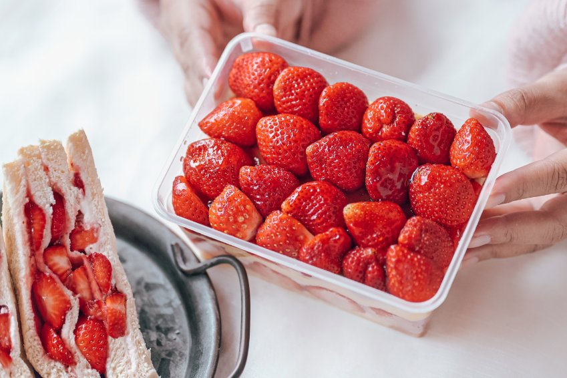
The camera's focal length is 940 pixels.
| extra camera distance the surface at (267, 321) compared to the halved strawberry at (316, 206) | 3.0 inches |
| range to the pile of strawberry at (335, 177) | 19.4 inches |
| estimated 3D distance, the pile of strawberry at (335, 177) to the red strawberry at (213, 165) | 2.6 inches |
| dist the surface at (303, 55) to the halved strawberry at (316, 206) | 4.1 inches |
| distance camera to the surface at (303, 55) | 21.3 inches |
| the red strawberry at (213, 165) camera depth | 19.7 inches |
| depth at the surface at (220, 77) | 21.3 inches |
